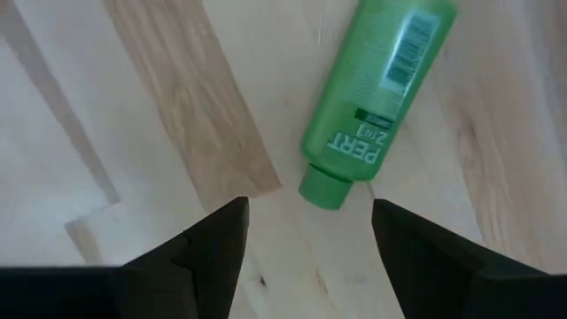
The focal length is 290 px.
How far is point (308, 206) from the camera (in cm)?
15.7
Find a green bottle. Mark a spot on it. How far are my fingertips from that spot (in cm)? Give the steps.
Where the fingertips would meet: at (311, 209), depth ≈ 10.9 cm
Green bottle: at (399, 30), depth ≈ 11.0 cm
Ahead = object depth - fingertip depth = 11.0 - 10.9 = 0.1 cm
Right of the fingertips ≈ 3.4 cm
Down from the fingertips ≈ -6.9 cm
Straight-line distance = sqrt(ahead^2 + right^2 + down^2) = sqrt(0.1^2 + 3.4^2 + (-6.9)^2) = 7.7 cm
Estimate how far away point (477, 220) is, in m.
0.149
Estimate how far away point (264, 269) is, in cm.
16.8
